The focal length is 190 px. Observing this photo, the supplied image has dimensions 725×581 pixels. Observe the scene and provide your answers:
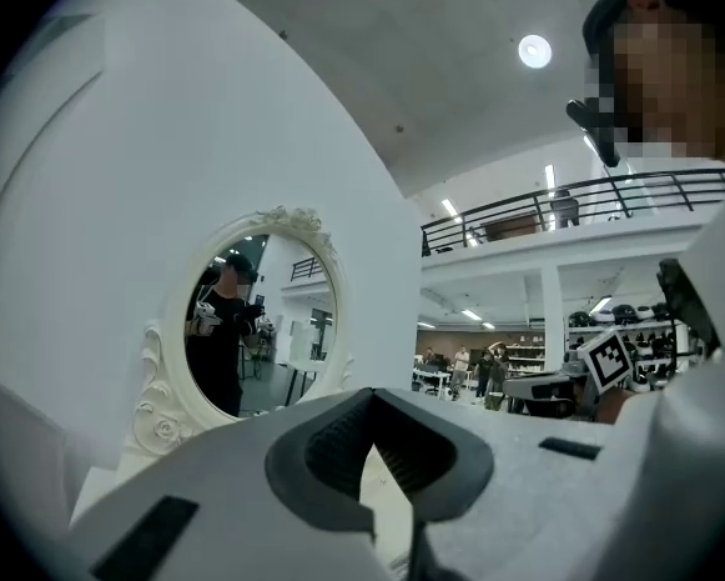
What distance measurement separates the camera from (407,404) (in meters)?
0.085

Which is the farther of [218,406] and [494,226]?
[494,226]

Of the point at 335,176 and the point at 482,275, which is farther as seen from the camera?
the point at 482,275

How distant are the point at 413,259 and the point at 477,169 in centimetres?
397.3

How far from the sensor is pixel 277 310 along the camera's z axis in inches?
21.46

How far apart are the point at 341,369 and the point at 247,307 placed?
368 millimetres

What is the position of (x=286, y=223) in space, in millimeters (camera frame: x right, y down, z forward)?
(-225, -200, 521)

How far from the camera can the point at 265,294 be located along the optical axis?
0.520 metres

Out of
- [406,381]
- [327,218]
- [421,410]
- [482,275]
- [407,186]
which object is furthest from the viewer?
[407,186]

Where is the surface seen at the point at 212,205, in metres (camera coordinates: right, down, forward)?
(-0.390, -0.224, 0.396)

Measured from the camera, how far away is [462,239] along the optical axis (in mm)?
2955

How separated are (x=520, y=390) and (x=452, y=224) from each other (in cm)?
363.0

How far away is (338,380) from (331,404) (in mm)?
591

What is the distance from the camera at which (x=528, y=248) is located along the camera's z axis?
6.579ft

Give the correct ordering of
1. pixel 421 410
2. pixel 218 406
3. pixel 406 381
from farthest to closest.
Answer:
1. pixel 406 381
2. pixel 218 406
3. pixel 421 410

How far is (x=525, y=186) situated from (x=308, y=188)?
520.5cm

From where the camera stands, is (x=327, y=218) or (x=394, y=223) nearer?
(x=327, y=218)

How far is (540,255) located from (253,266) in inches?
119.42

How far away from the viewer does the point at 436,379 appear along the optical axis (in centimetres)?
517.9

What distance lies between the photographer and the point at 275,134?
1.732 feet

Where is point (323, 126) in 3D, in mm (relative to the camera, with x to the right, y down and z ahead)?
(-178, -738, 691)

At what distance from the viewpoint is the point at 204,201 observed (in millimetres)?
381

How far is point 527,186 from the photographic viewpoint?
3.208 metres
